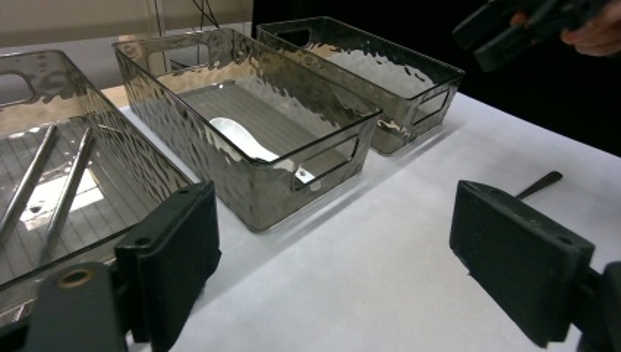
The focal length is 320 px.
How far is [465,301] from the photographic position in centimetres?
24.6

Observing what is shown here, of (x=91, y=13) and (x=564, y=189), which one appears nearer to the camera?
(x=564, y=189)

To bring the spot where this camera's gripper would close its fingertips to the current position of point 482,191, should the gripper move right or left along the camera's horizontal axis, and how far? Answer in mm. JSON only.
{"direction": "right", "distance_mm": 36}

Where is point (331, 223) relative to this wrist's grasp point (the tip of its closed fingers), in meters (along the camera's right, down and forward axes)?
(0.010, 0.035, 0.176)

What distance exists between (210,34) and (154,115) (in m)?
0.151

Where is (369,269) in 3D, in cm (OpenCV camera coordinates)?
(4.8, 7.5, 25.7)

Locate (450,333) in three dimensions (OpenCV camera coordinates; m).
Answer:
(0.099, 0.111, 0.224)

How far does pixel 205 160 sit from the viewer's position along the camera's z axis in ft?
0.917

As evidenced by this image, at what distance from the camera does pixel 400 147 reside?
1.281ft

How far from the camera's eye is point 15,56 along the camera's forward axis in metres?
0.289

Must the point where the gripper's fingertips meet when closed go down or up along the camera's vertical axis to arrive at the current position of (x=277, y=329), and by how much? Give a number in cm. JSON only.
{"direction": "down", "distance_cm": 9.5}

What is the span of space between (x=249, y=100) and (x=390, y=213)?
25.1 cm

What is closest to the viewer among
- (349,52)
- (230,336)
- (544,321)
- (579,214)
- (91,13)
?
(544,321)

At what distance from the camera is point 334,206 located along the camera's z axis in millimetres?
307

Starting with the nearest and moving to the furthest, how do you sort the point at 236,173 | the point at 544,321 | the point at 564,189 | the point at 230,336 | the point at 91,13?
the point at 544,321
the point at 230,336
the point at 236,173
the point at 564,189
the point at 91,13

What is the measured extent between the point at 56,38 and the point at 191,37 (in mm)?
1331

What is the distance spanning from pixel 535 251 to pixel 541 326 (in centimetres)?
1.6

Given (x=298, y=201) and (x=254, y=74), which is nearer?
(x=298, y=201)

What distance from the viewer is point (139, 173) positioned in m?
0.271

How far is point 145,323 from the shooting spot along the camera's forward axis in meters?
0.068

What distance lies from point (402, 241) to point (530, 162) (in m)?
0.259

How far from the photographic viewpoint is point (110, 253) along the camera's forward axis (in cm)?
16.3

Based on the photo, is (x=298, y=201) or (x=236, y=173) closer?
(x=236, y=173)

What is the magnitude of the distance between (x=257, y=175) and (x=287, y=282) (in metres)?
0.084

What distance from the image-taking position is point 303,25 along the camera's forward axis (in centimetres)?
51.7

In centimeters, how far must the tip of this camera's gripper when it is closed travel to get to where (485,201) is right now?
4.8

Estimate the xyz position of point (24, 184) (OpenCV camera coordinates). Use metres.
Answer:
(-0.243, 0.007, 0.268)
